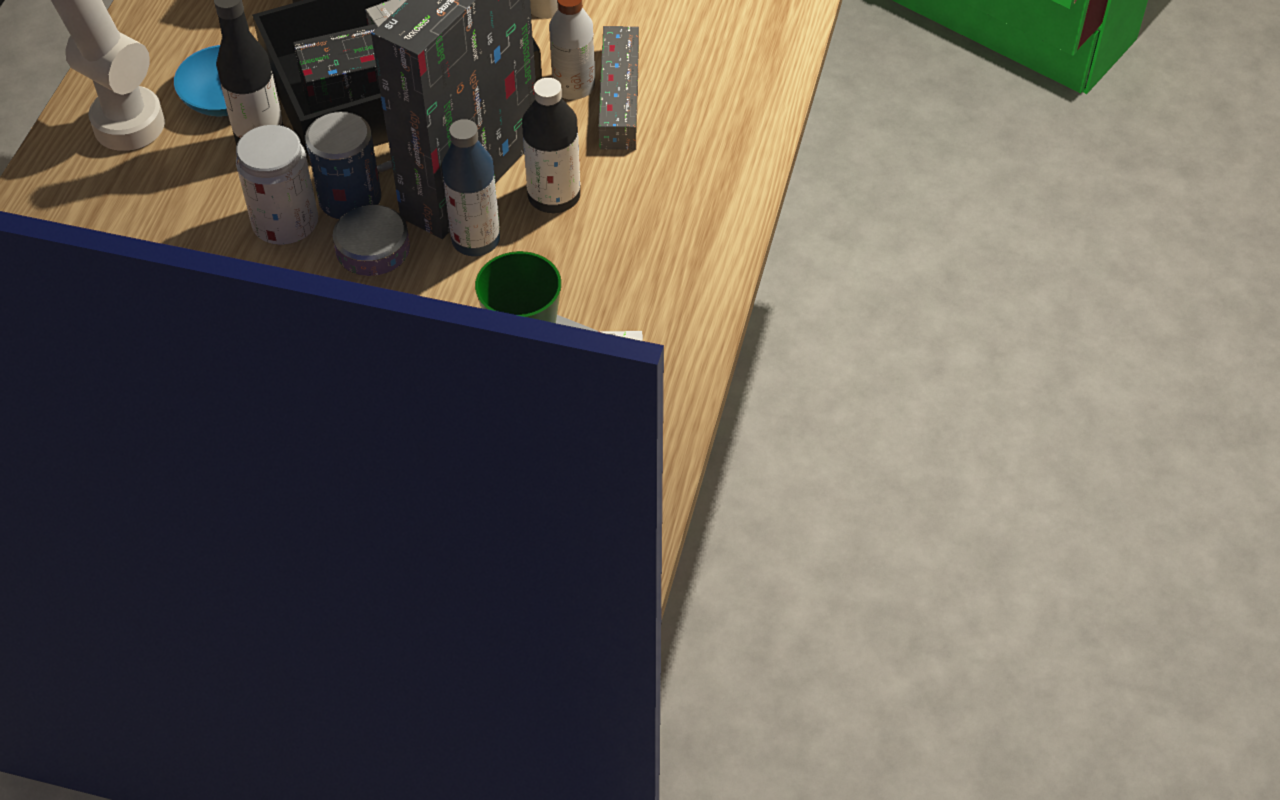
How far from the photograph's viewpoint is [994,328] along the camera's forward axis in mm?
3007

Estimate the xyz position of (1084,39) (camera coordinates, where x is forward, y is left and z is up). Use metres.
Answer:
(3.176, -0.762, 0.618)

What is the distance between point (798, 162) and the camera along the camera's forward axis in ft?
10.600

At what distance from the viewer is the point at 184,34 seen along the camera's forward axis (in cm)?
235.3

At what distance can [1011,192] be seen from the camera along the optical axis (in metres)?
3.186

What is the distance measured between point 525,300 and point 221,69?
0.490 meters

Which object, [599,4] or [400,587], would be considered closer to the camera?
[400,587]

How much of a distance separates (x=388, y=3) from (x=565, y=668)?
0.890 metres

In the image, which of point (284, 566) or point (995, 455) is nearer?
point (284, 566)

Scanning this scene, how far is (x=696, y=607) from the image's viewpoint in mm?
2698

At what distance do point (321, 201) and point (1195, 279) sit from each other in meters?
1.583

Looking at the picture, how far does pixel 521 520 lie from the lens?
5.468 ft

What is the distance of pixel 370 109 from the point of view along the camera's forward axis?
7.167ft

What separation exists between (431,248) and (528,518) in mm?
569

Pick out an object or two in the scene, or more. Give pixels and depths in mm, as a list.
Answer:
- jar (276, 184): 2054 mm

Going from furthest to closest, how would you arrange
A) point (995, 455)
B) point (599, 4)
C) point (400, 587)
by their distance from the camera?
point (995, 455)
point (599, 4)
point (400, 587)

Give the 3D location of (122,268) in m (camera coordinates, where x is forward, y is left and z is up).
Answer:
(1.515, 0.423, 0.108)

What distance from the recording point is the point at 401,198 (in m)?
2.130
